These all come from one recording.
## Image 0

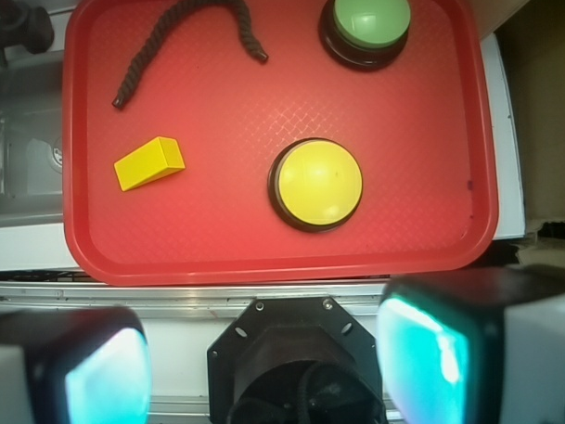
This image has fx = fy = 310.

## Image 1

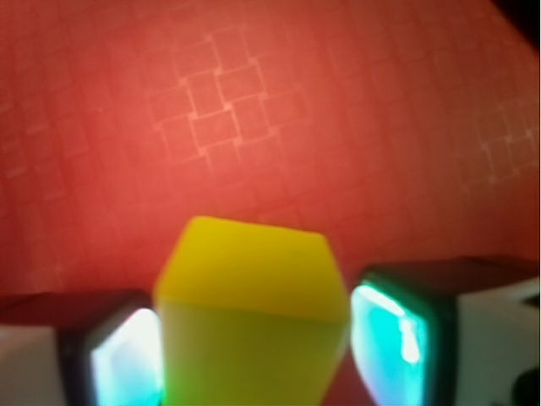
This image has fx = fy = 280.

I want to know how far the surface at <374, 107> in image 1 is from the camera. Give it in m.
0.070
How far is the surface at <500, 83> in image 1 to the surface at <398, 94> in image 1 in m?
0.031
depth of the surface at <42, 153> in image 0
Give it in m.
0.304
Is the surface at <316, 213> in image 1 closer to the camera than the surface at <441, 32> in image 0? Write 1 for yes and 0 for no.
1
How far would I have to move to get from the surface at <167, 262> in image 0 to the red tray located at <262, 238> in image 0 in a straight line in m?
0.097
